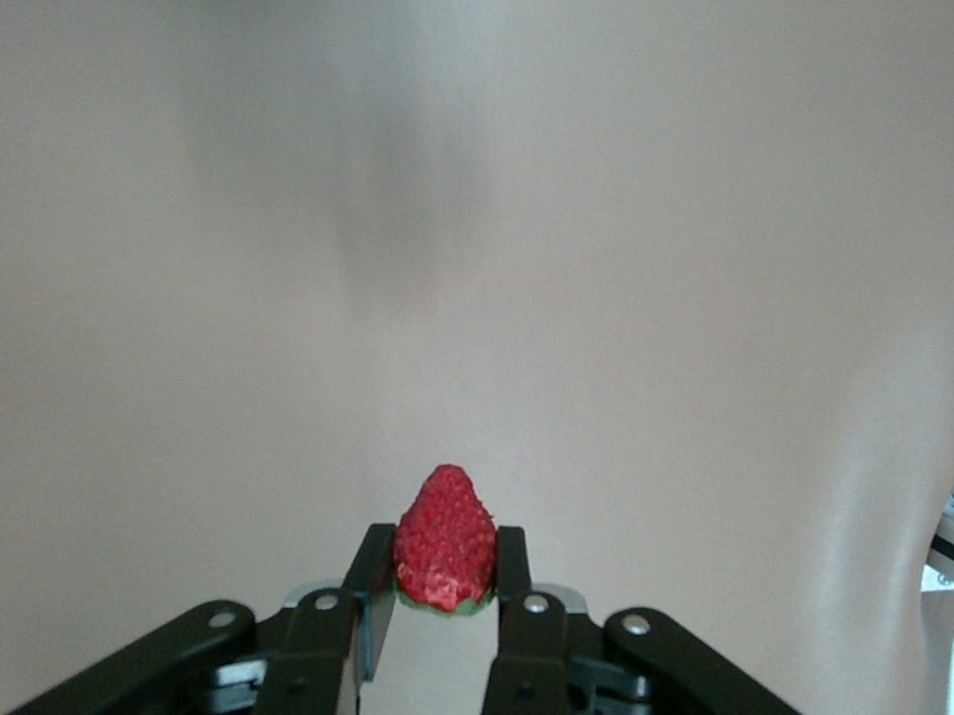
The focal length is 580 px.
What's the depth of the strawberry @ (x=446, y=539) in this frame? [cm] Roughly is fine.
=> 14 centimetres
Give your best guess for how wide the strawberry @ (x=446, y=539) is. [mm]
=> 26 millimetres
